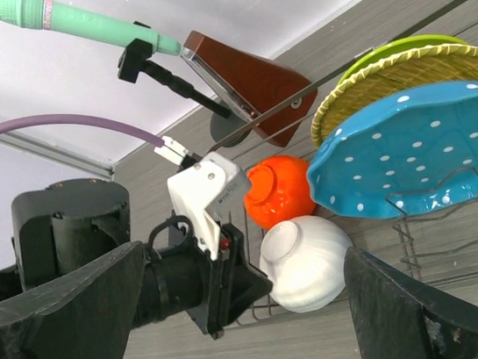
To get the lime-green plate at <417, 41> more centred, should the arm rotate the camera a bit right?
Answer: yes
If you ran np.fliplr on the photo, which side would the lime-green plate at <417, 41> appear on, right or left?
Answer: left
